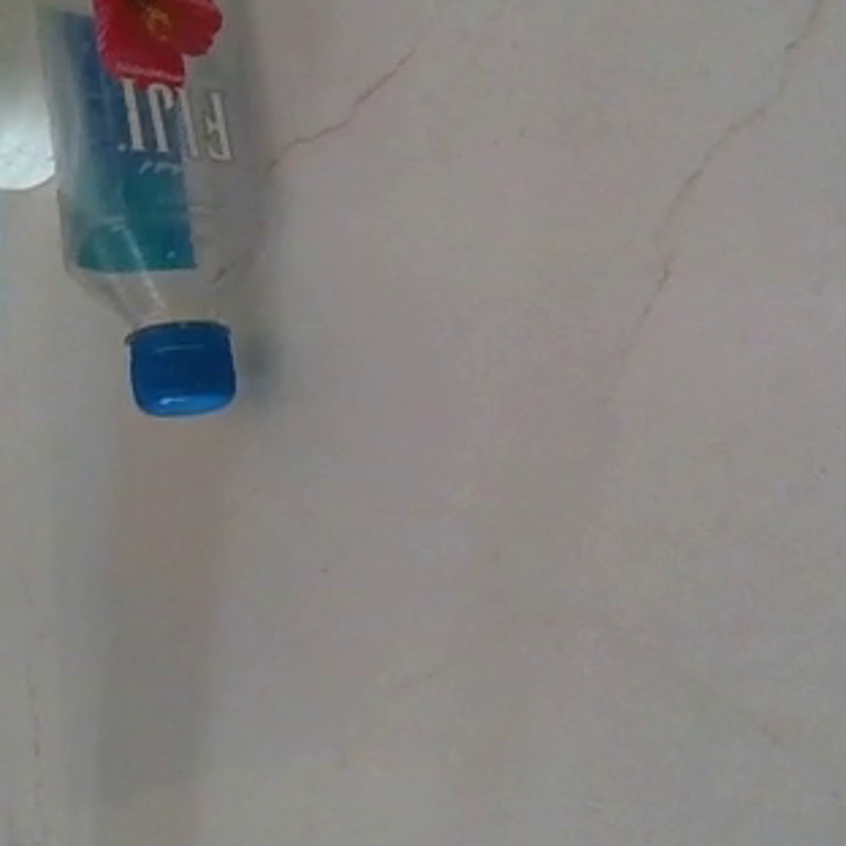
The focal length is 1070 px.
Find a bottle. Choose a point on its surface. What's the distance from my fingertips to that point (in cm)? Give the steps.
Where the fingertips would meet: at (503, 818), depth ≈ 9.4 cm
Bottle: at (142, 4), depth ≈ 32.2 cm
Ahead = object depth − fingertip depth = 32.2 − 9.4 = 22.8 cm
Right of the fingertips ≈ -10.7 cm
Down from the fingertips ≈ -16.5 cm
Straight-line distance = √(ahead² + right² + down²) = √(22.8² + (-10.7)² + (-16.5)²) = 30.1 cm
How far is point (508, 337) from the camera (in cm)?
26.4
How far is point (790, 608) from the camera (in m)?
0.210
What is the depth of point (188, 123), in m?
0.325
